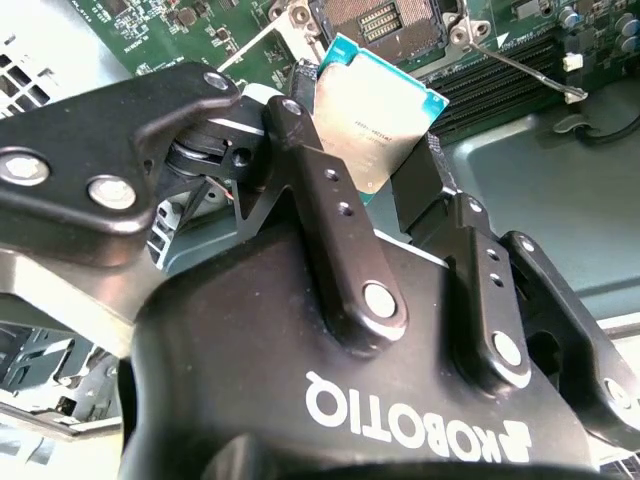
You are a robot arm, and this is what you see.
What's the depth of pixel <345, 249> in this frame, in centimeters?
7.7 cm

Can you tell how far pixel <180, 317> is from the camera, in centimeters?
6.2 cm

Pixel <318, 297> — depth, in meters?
0.077 m

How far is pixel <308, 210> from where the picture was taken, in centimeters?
8.5 cm

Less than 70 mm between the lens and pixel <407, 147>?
no

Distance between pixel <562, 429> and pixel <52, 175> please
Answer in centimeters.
11.1 cm

